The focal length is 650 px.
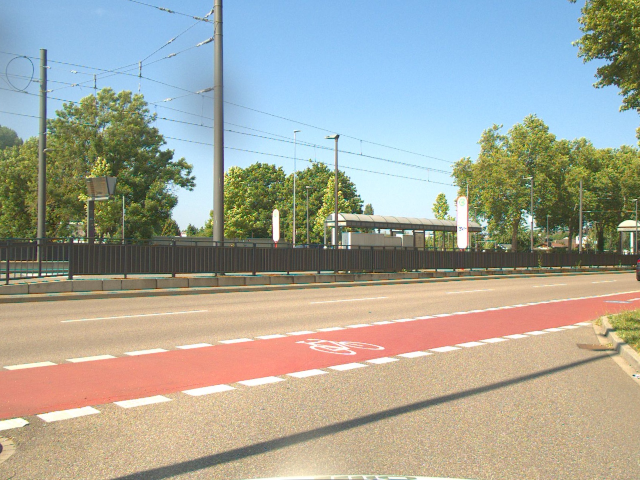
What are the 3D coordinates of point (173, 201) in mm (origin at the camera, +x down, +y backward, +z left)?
(-3699, -65046, 14718)

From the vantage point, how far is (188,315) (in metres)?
12.9

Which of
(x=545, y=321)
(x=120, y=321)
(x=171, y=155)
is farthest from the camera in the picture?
(x=171, y=155)

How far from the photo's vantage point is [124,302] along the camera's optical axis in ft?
49.7

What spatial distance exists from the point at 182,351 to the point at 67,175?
62904 mm

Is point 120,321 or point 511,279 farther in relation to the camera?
point 511,279

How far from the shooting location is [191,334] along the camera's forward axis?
10333 millimetres

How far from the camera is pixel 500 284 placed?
88.4 ft

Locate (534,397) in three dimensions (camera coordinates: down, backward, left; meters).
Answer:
(1.52, -6.52, -2.17)

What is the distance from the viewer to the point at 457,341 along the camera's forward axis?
10.2m

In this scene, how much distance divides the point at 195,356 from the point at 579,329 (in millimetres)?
7480

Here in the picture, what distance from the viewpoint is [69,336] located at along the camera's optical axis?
9.92 meters

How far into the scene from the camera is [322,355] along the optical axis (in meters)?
8.78

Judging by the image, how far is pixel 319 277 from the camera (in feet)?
69.8

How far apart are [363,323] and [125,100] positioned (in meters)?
55.6

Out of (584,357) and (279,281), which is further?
(279,281)

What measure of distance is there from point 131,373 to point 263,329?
156 inches

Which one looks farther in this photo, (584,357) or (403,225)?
(403,225)

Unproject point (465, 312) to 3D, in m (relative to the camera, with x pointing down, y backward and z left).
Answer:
(1.58, -14.80, -3.34)

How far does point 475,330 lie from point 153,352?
229 inches

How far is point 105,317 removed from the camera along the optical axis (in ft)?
40.5

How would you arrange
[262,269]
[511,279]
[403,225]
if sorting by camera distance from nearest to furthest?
[262,269] → [511,279] → [403,225]

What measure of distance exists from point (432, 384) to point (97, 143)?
59.5 meters
